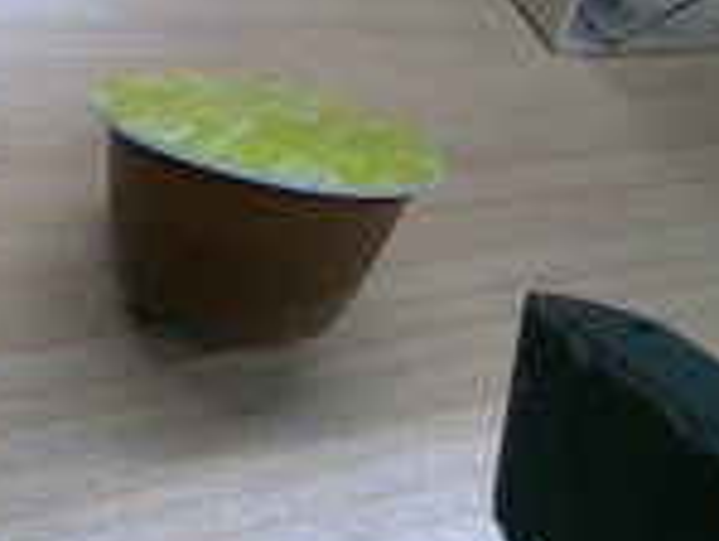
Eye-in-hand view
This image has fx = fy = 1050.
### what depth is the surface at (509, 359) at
0.195 m

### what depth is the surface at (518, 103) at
0.248 m

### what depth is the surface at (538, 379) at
0.105 m

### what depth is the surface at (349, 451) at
0.169 m

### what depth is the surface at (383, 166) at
0.154 m

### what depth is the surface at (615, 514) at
0.093 m

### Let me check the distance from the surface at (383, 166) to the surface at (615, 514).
0.072 m

